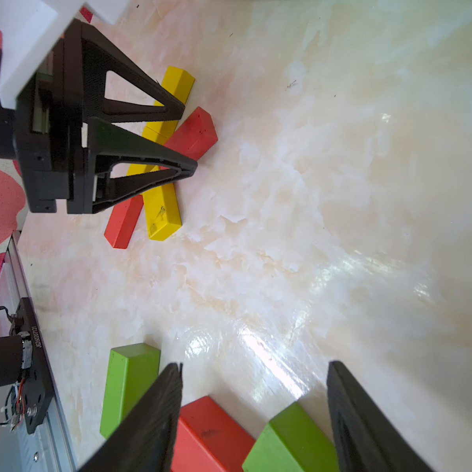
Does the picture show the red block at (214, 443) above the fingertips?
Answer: No
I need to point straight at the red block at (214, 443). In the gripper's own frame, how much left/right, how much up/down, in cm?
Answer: Left by 2.2 centimeters; down by 8.6 centimeters
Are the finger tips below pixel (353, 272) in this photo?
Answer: Yes
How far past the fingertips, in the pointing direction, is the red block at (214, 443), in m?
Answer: 0.023 meters
